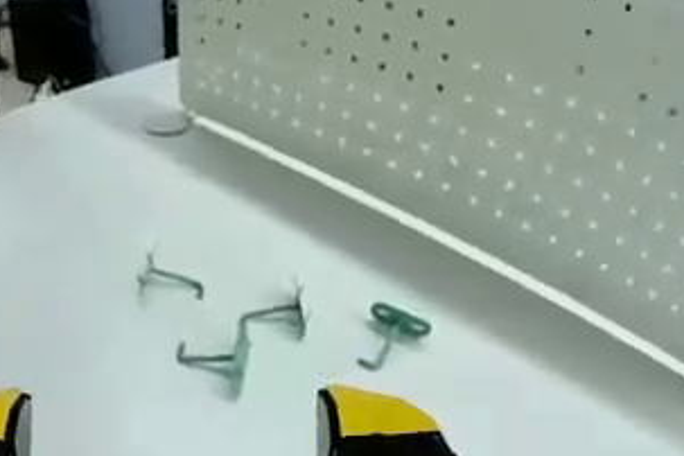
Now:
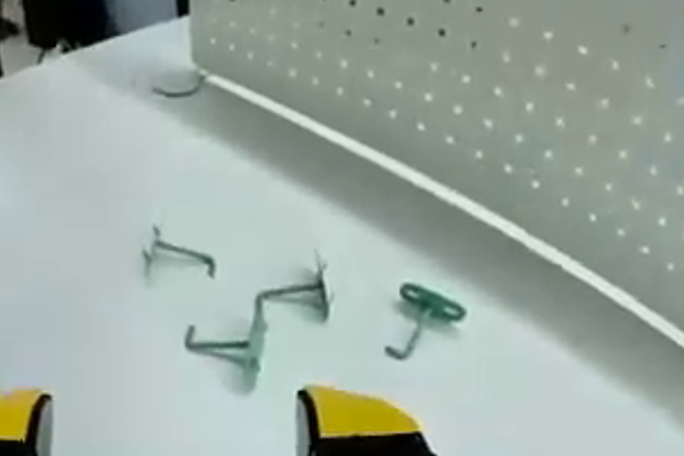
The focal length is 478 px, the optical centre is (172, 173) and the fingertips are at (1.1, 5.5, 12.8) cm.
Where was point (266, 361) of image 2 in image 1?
[249, 373]
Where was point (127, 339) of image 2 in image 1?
[122, 355]
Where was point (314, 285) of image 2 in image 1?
[293, 306]
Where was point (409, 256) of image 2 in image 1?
[379, 279]
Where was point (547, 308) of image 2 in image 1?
[506, 321]
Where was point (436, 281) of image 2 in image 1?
[404, 300]
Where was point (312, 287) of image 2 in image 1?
[291, 308]
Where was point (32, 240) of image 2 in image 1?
[34, 266]
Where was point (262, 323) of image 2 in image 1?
[246, 340]
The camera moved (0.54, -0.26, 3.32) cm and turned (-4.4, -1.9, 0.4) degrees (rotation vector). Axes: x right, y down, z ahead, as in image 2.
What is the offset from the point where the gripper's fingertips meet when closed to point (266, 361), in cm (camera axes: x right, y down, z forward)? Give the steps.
Same point in image 1: (249, 373)
Lens distortion: too large to triangulate
Estimated depth ≈ 23.9 cm
Right of the camera ≈ 5.0 cm
Down from the camera ≈ 10.1 cm
From the fingertips = (right, down, depth) - fingertips = (5.0, 10.1, 23.9) - (1.1, 5.5, 12.8) = (3.9, 4.6, 11.1) cm
Would the fingertips close on that exact spot? no
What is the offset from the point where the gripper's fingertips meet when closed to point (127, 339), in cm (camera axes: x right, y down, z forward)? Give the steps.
Same point in image 1: (122, 355)
Lens distortion: too large to triangulate
Estimated depth ≈ 25.6 cm
Right of the camera ≈ -2.5 cm
Down from the camera ≈ 9.4 cm
From the fingertips = (right, down, depth) - fingertips = (-2.5, 9.4, 25.6) - (1.1, 5.5, 12.8) = (-3.6, 3.9, 12.8) cm
Would the fingertips close on that exact spot? no
